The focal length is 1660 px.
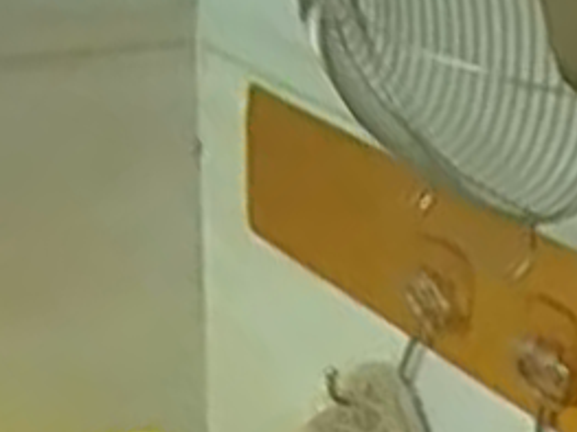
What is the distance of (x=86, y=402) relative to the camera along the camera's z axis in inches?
29.83

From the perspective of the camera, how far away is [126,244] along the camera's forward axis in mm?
741

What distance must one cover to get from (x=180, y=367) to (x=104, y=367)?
0.125ft

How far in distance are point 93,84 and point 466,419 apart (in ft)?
0.766

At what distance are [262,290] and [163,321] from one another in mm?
60

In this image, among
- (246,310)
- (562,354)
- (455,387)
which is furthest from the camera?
(246,310)

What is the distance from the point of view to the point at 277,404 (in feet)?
2.484

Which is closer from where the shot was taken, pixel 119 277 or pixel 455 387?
pixel 455 387

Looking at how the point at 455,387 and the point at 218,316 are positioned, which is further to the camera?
the point at 218,316

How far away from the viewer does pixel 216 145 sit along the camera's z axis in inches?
28.69

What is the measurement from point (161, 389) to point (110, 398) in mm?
24

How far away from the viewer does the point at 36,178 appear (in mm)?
714

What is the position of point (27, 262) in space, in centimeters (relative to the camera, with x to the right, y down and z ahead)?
(-10.9, 2.0, 71.5)

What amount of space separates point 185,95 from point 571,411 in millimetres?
257

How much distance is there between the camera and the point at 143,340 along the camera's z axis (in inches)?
29.73

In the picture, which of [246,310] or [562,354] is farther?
[246,310]

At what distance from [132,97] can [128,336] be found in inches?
4.24

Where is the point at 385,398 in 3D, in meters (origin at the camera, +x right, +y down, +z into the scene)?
(0.034, 0.065, 0.586)

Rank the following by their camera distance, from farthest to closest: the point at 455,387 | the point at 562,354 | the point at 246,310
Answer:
the point at 246,310 > the point at 455,387 > the point at 562,354

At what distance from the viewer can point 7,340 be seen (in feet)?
2.373

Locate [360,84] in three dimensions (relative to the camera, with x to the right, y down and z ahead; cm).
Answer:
(2.2, -3.9, 50.0)

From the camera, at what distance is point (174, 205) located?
2.444 ft

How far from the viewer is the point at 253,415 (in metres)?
0.757
